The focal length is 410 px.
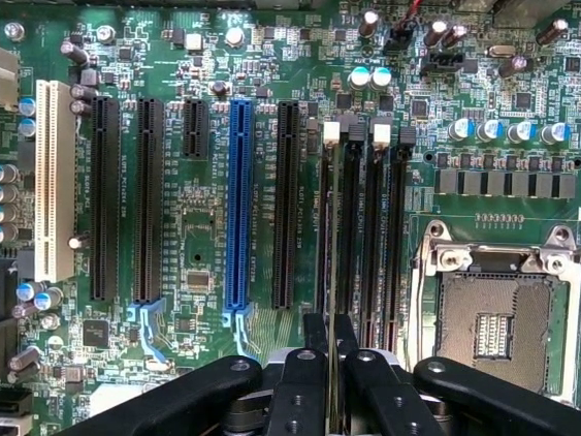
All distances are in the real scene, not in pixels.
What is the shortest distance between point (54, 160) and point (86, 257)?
0.046 metres

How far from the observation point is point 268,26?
7.06 inches

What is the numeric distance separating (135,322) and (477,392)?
151mm

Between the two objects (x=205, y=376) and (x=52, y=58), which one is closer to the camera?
(x=205, y=376)

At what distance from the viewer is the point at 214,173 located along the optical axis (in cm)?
18.4

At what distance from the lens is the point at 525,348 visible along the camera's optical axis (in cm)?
18.2

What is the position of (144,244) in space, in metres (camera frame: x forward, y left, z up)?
(0.180, 0.064, -0.012)

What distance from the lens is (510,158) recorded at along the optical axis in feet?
0.583

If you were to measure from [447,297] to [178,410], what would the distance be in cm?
13.4

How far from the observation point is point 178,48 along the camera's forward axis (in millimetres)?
181

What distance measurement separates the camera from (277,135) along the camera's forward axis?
0.579ft

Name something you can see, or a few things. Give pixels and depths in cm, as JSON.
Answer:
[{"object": "motherboard", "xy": [203, 269], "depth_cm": 18.7}, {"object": "ram", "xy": [328, 247], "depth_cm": 18.2}]

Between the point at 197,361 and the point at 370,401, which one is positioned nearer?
the point at 370,401

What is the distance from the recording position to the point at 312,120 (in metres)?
0.180

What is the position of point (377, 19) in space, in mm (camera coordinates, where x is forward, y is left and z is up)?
(165, -36, 82)

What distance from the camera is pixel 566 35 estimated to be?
0.174 m

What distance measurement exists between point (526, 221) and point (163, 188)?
0.540 feet
